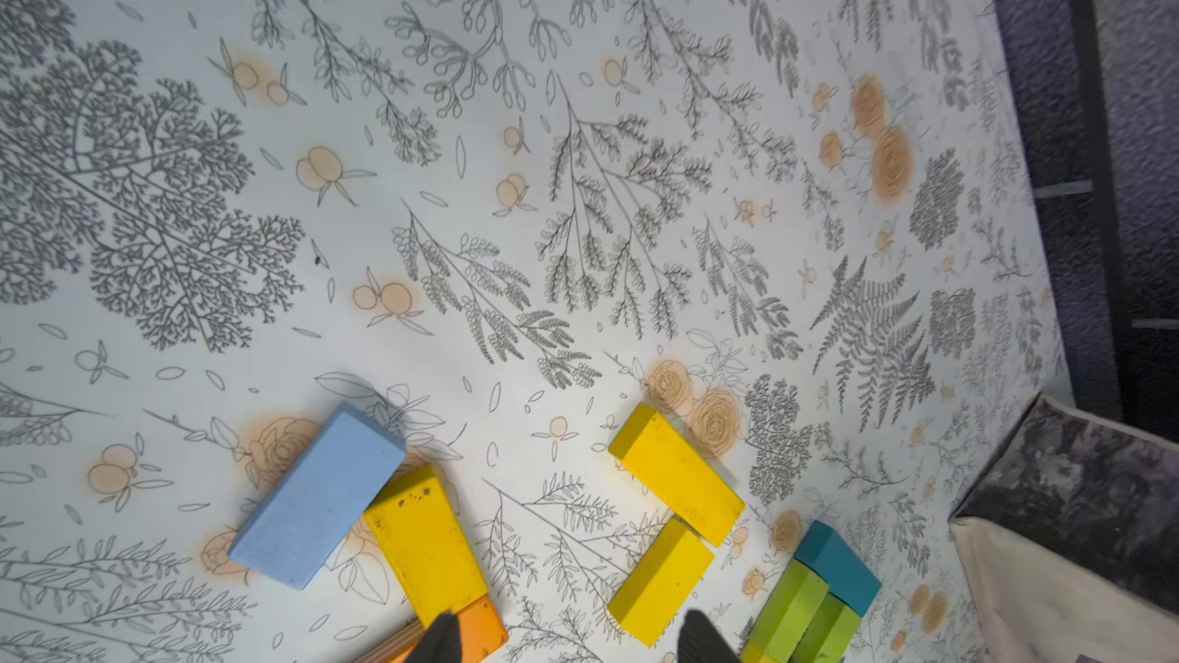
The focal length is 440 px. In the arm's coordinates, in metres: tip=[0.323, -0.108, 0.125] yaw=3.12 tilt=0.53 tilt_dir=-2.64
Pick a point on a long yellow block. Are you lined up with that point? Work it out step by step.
Long yellow block: at (411, 518)
Going straight down, the gripper lands at: (448, 458)
Offset right in the picture ≈ -0.019 m
Offset up in the picture ≈ -0.015 m
Picture right, in the arm's axes = (cos(yaw), sin(yaw)) = (cos(3.12), sin(3.12)) = (-1.000, 0.022)
Picture up, in the arm's axes = (-sin(yaw), cos(yaw)) = (-0.022, -1.000)
Move = offset right × picture right + offset up × picture up = -0.019 × (-1.000, 0.022) + (-0.015) × (-0.022, -1.000) = (0.019, 0.015) m
New position = tip + move = (0.323, -0.108) + (0.019, 0.015) = (0.342, -0.093) m
Length of the move = √(0.019² + 0.015²) = 0.024 m
Lined up (within 0.02 m)? 0.024 ≥ 0.02, so no
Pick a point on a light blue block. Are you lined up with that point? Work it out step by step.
Light blue block: at (303, 518)
Going straight down, the gripper lands at: (448, 458)
Offset right in the picture ≈ -0.056 m
Offset up in the picture ≈ -0.007 m
Picture right, in the arm's axes = (cos(yaw), sin(yaw)) = (cos(3.12), sin(3.12)) = (-1.000, 0.022)
Picture up, in the arm's axes = (-sin(yaw), cos(yaw)) = (-0.022, -1.000)
Move = offset right × picture right + offset up × picture up = -0.056 × (-1.000, 0.022) + (-0.007) × (-0.022, -1.000) = (0.056, 0.006) m
New position = tip + move = (0.323, -0.108) + (0.056, 0.006) = (0.379, -0.102) m
Length of the move = √(0.056² + 0.006²) = 0.056 m
Lined up (within 0.02 m)? 0.056 ≥ 0.02, so no
